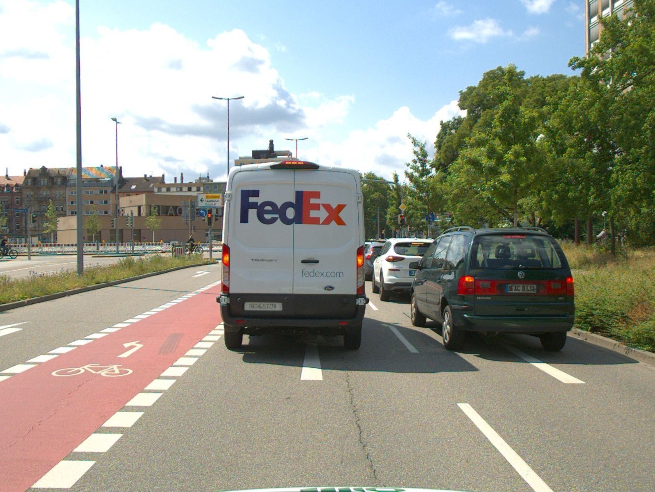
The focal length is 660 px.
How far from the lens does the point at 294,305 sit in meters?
8.55

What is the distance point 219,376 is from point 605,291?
22.5 feet

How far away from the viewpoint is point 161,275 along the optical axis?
28092 millimetres

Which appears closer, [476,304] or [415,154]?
[476,304]

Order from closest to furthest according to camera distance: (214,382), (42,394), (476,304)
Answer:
(42,394), (214,382), (476,304)

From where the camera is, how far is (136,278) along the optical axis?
24.6 meters

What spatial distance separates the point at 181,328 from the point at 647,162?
22.0 metres

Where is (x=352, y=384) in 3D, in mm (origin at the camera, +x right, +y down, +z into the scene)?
(271, 1434, 7198)

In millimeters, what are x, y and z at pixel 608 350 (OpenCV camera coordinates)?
(4145, 1473, 9844)

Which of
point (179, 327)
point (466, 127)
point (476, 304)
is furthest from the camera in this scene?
point (466, 127)

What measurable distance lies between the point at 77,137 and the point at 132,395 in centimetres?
1737

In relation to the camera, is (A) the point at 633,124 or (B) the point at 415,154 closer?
(A) the point at 633,124

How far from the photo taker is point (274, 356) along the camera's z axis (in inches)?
353

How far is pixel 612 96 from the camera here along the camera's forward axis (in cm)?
2692

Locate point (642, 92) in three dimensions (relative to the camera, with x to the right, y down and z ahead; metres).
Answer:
(12.73, -5.88, 26.86)

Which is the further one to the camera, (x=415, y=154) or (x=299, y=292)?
(x=415, y=154)

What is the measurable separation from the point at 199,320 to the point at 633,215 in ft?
107

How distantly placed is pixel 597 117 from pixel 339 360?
71.1ft

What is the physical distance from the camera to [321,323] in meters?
8.58

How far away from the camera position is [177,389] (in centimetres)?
691

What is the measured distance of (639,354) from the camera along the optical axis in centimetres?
914

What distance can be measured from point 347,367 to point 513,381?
201 cm

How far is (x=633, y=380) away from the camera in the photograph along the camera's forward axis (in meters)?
7.60
